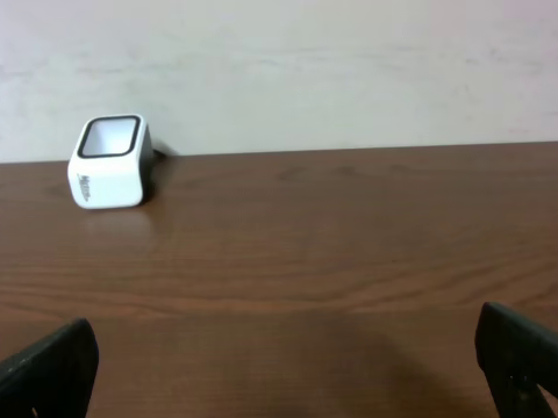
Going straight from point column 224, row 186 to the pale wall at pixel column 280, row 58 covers 20.1 cm.
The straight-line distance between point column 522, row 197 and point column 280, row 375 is 38.0 cm.
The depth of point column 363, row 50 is 53.3 cm.
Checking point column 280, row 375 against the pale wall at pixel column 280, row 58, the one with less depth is point column 280, row 375.
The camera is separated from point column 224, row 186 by 51.5 cm.
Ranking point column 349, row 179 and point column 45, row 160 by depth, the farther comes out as point column 45, row 160.
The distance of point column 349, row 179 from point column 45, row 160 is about 49.2 cm.
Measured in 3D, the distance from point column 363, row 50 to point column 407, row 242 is 29.5 cm.
